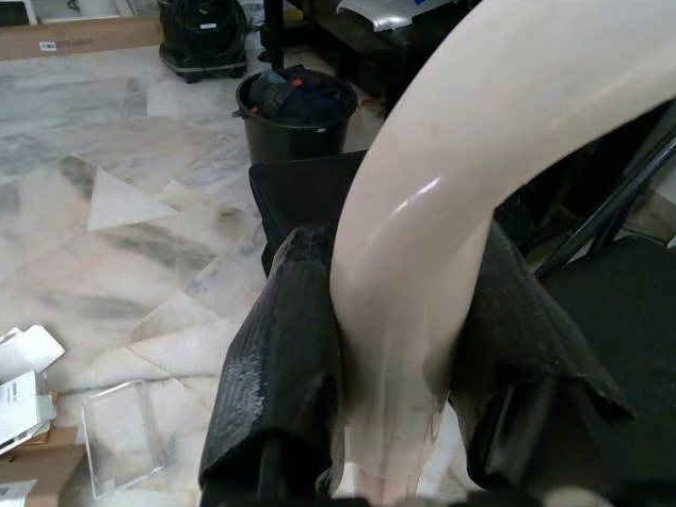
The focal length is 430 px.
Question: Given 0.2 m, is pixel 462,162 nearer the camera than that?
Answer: yes

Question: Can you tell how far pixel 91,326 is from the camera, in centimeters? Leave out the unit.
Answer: 88.8

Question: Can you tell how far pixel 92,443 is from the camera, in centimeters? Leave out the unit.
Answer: 74.2

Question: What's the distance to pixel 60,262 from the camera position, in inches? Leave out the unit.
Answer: 38.9

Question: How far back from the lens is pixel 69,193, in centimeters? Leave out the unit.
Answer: 114.2

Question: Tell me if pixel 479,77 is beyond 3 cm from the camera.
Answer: yes

